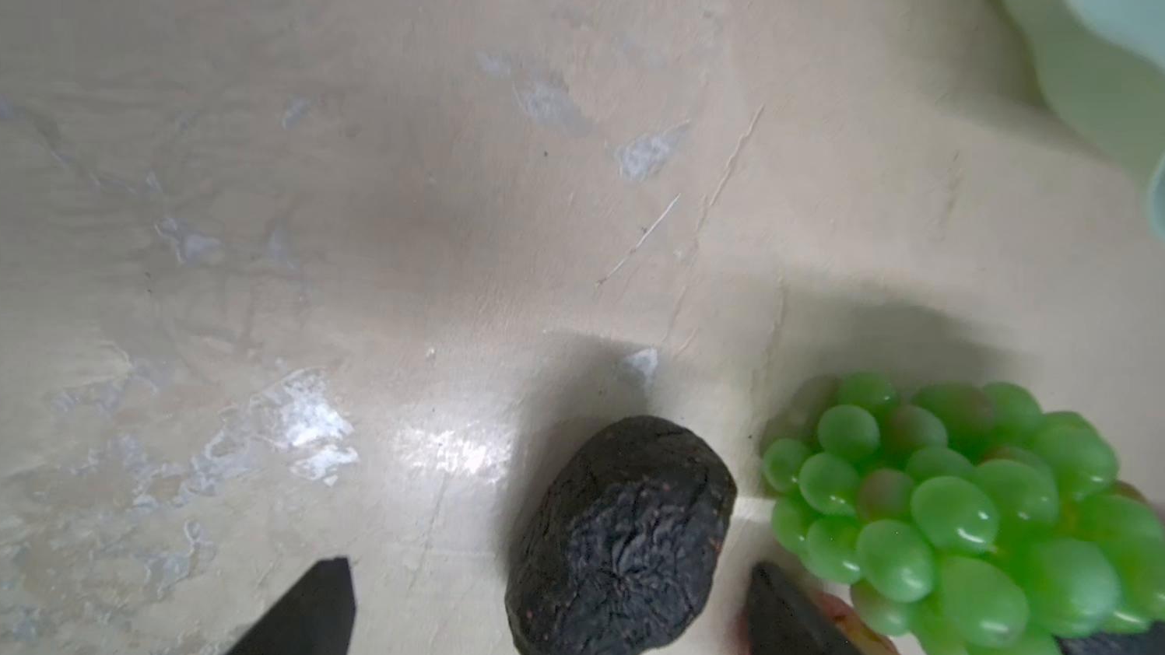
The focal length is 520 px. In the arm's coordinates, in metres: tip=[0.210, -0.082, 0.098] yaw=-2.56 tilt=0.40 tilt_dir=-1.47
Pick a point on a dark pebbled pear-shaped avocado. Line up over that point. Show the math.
Dark pebbled pear-shaped avocado: pixel (622, 536)
Spot straight below the gripper: (493, 426)
Offset right in the picture ≈ 0.032 m
Offset up in the picture ≈ -0.017 m
Picture right, in the arm's axes = (cos(yaw), sin(yaw)) = (cos(-2.56), sin(-2.56)) = (-0.836, -0.549)
Picture up, in the arm's axes = (-sin(yaw), cos(yaw)) = (0.549, -0.836)
Move = offset right × picture right + offset up × picture up = 0.032 × (-0.836, -0.549) + (-0.017) × (0.549, -0.836) = (-0.036, -0.003) m
Goal = tip + move = (0.210, -0.082) + (-0.036, -0.003) = (0.174, -0.085) m
Length of the move = √((-0.036)² + (-0.003)²) = 0.036 m
Lined up to begin with (within 0.02 m)? 0.036 ≥ 0.02, so no
